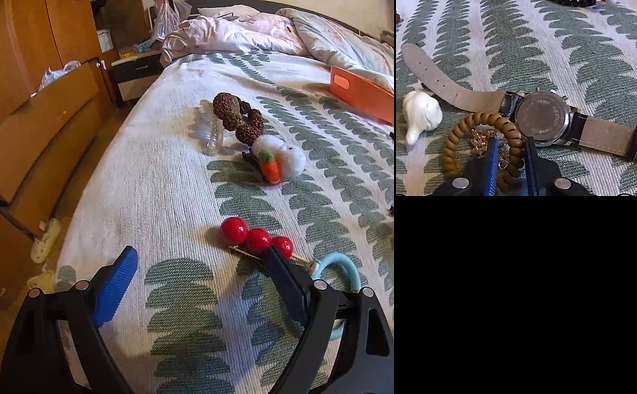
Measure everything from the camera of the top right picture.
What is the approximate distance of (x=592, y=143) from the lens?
0.404 feet

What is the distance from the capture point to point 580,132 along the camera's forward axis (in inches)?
4.97

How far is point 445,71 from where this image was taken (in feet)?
0.63

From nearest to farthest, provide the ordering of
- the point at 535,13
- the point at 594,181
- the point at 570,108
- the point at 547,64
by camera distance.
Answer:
1. the point at 594,181
2. the point at 570,108
3. the point at 547,64
4. the point at 535,13

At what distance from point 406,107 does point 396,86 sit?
80 millimetres

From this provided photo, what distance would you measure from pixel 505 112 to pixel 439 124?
0.183 ft

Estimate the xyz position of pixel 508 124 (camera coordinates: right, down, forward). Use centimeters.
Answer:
(-0.5, 1.6, 12.5)

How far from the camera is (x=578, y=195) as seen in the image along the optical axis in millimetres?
70

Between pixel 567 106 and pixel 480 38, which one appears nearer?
pixel 567 106

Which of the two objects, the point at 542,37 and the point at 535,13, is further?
the point at 535,13

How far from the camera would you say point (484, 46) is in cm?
19.6

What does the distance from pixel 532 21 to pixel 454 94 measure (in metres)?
0.10

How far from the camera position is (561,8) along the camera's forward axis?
0.694 ft

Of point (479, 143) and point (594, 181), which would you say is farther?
point (479, 143)

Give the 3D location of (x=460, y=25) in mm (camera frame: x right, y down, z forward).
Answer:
(-70, -91, 246)

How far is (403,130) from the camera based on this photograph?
0.17 meters

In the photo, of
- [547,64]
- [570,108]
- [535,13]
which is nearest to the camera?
[570,108]

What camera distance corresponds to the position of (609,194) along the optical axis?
0.348 feet

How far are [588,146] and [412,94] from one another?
13.0cm

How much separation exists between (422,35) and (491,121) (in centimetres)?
19.5

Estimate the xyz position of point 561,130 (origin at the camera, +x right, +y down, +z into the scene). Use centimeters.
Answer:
(2.8, 2.0, 12.8)

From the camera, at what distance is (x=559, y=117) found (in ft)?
0.43

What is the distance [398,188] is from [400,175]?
11 millimetres
